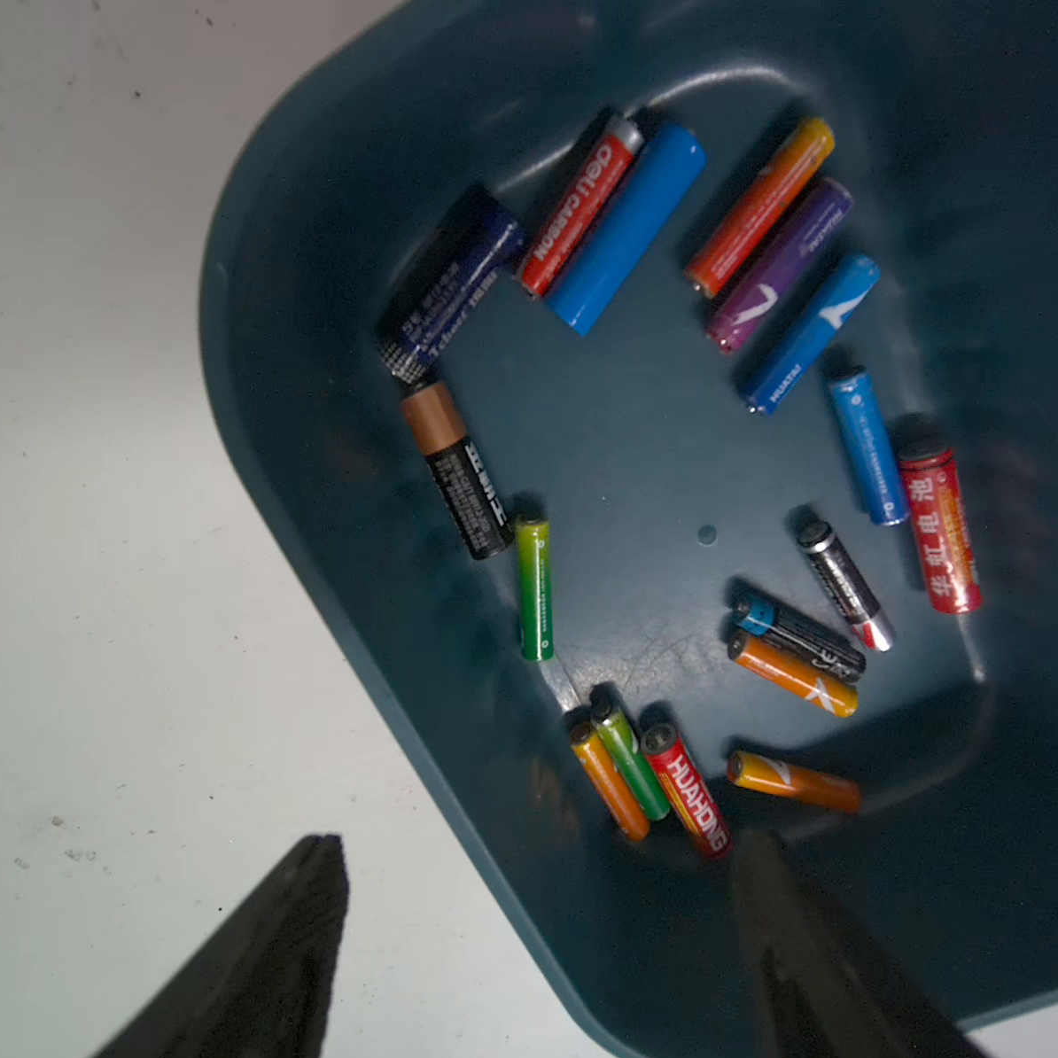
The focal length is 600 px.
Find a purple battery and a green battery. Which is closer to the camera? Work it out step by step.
Purple battery: at (794, 249), depth ≈ 14.8 cm
Green battery: at (528, 529), depth ≈ 17.3 cm
Comparison: 14.8 < 17.3
Closer to the camera: purple battery
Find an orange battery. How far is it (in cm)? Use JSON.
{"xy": [805, 149], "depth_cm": 14.2}
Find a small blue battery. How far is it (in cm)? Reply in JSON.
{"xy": [670, 164], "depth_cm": 14.0}
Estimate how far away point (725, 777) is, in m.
0.208
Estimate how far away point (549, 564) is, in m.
0.179
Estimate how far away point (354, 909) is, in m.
0.235
